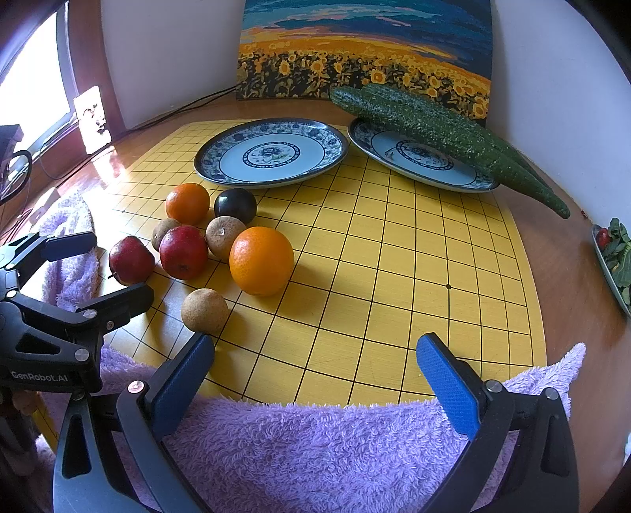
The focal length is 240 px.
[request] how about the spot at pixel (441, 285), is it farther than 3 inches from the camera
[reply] Yes.
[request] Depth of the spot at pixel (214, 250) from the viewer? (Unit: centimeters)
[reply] ~12.8 centimeters.
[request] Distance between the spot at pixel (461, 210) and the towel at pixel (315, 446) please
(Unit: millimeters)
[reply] ~203 millimeters.
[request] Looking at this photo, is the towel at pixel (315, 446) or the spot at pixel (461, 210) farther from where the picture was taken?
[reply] The spot at pixel (461, 210).
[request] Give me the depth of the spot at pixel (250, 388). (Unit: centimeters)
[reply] ~10.1 centimeters.
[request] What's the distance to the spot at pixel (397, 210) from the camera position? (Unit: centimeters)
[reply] ~17.6 centimeters.
